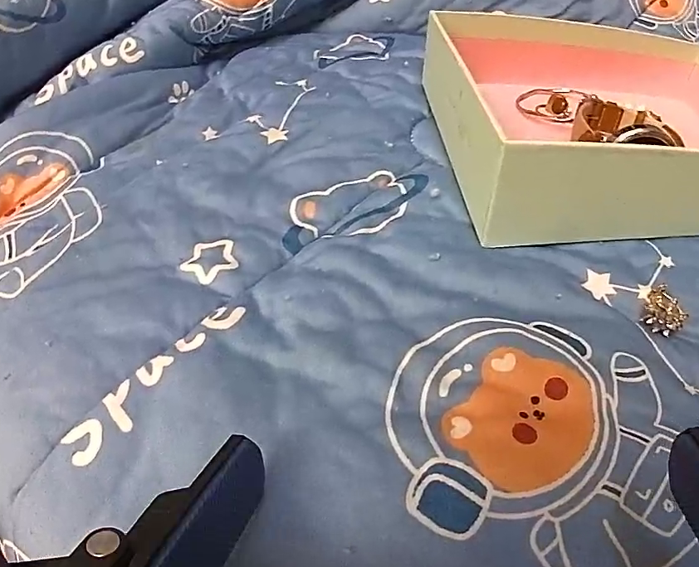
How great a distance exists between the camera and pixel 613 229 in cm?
18.8

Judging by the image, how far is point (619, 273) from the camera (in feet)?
0.59

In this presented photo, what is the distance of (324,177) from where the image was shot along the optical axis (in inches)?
8.75

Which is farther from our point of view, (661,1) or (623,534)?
(661,1)

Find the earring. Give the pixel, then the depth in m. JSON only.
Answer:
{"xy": [664, 307], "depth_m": 0.162}

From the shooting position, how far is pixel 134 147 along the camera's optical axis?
0.24m

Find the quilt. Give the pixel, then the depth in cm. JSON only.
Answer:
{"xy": [218, 268], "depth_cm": 18.3}

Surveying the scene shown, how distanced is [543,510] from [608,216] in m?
0.12

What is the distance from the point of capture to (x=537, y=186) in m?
0.17

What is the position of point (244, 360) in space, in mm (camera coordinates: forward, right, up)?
(154, -33, -23)

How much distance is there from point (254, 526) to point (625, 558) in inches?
3.75

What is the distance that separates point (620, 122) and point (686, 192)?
0.07 meters

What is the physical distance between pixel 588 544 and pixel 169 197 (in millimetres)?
201

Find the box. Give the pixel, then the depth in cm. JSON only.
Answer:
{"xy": [634, 214], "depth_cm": 18.2}

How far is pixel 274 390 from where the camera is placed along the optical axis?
146 mm

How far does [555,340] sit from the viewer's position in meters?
0.16

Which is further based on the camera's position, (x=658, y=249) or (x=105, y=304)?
(x=658, y=249)

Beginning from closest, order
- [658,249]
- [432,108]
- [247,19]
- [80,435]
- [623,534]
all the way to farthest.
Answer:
[623,534], [80,435], [658,249], [432,108], [247,19]

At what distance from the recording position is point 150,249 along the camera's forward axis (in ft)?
0.62

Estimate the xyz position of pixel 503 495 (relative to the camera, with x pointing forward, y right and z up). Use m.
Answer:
(0.120, 0.038, -0.056)
